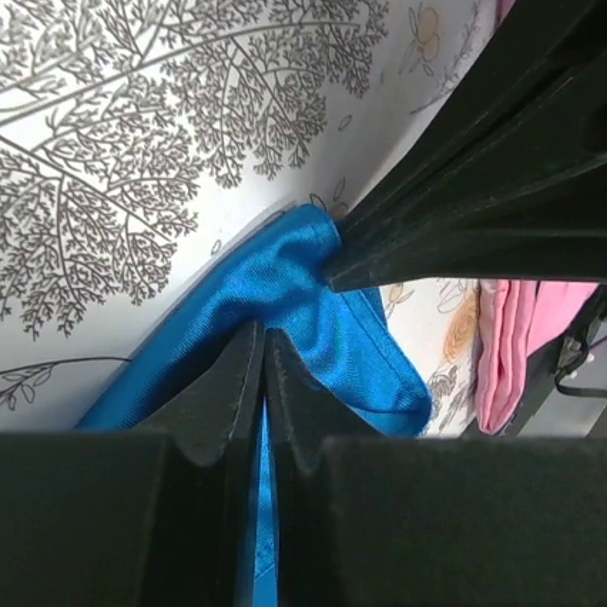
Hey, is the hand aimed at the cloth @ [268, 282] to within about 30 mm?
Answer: Yep.
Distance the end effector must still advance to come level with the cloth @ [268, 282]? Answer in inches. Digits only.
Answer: 0.3
